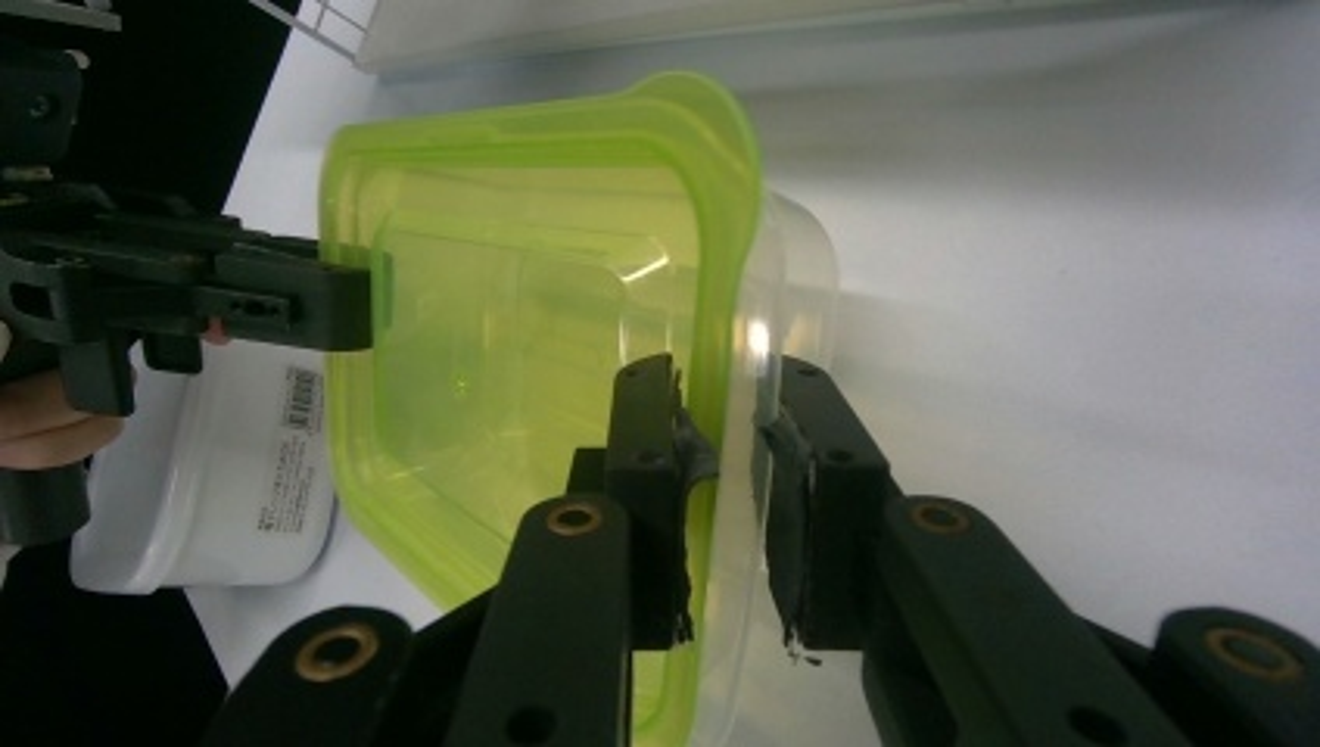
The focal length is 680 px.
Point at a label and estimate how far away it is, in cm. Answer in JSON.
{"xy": [281, 518], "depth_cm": 26.5}
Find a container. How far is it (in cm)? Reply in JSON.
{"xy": [207, 483], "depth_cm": 24.5}
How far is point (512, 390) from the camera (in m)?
0.18
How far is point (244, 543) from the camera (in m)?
0.26
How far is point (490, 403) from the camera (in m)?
0.18
